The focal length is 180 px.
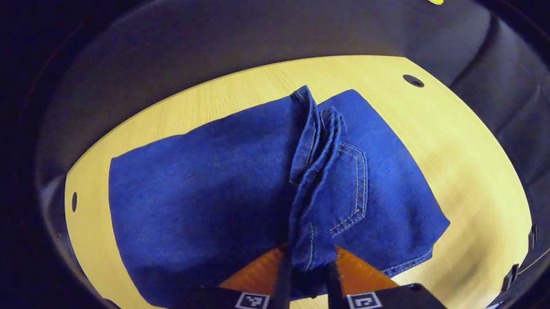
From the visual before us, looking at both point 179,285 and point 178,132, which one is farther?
point 178,132

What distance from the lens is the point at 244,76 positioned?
0.304 meters

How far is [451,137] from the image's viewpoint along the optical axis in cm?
21.1

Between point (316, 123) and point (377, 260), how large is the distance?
0.163 meters

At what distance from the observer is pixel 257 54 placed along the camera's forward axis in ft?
0.923

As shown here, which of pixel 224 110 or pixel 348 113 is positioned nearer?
pixel 348 113

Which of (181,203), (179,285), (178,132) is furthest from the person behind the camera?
(178,132)

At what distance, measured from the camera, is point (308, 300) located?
117 mm

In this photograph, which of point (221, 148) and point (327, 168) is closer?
point (327, 168)

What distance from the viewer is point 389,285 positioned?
0.052 m

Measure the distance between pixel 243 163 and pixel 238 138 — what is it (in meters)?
0.035

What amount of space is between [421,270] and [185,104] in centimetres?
44.9

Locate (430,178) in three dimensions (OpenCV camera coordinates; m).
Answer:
(0.208, 0.032, 0.175)

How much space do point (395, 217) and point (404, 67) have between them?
1.436 ft

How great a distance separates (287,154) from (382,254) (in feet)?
0.466

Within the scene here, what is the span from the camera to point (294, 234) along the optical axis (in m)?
0.119

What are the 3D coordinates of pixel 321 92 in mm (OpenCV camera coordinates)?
(71, -116, 268)

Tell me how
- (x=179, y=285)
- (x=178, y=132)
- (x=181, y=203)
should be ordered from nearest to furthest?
(x=179, y=285) → (x=181, y=203) → (x=178, y=132)

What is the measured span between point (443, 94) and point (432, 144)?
250mm

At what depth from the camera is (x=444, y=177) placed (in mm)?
172

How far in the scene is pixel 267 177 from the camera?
6.78 inches

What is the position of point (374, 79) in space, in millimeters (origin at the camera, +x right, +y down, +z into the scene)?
(186, -175, 289)

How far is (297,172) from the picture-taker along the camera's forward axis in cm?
16.2
